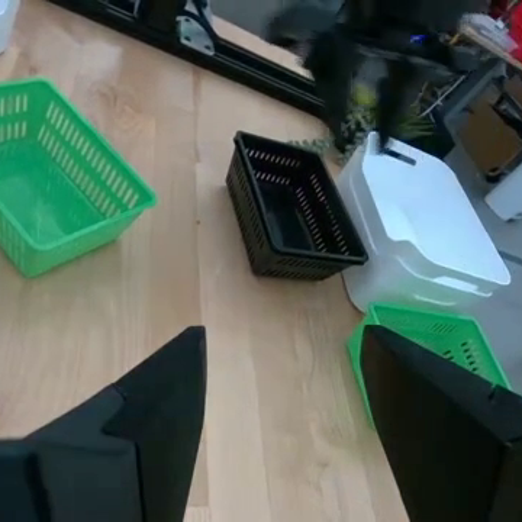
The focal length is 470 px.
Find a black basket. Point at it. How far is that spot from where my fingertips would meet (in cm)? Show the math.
Where the fingertips would meet: at (283, 345), depth ≈ 10.9 cm
Black basket: at (296, 219), depth ≈ 52.0 cm
Forward = object depth - fingertip depth = 52.0 - 10.9 = 41.1 cm
Right of the fingertips ≈ 5.4 cm
Down from the fingertips ≈ -6.8 cm
Distance = √(forward² + right² + down²) = √(41.1² + 5.4² + (-6.8)²) = 42.0 cm
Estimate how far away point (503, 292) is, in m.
2.491
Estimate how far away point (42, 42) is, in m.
0.498
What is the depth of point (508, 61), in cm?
247.0
